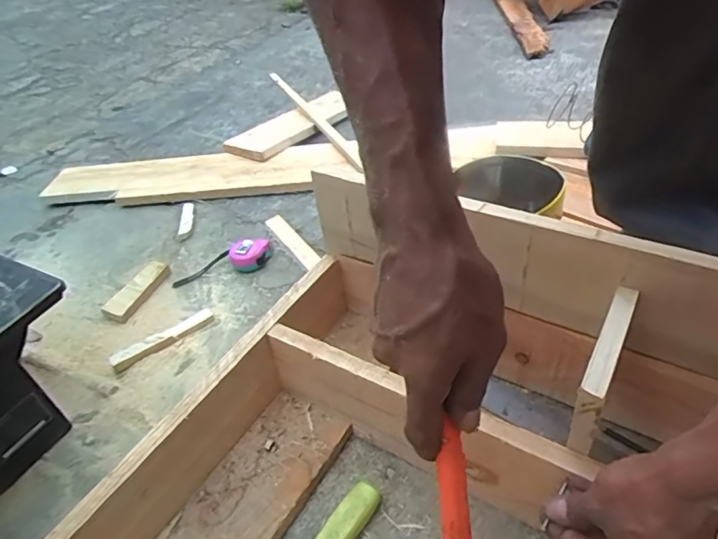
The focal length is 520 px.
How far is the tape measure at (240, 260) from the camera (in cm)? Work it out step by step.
Endpoints: (172, 284), (265, 264)
Real size ~ 15.3 cm
Size in pixels = sqrt((265 - 172)**2 + (284 - 264)**2) = 95 px
Depth = focal length * real size / size in pixels = 520 * 15.3 / 95 = 83.7 cm
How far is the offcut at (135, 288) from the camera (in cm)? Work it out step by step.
Endpoints: (109, 318), (164, 263)
Real size ~ 12.1 cm
Size in pixels = sqrt((164 - 109)**2 + (318 - 263)**2) = 78 px
Depth = focal length * real size / size in pixels = 520 * 12.1 / 78 = 80.7 cm
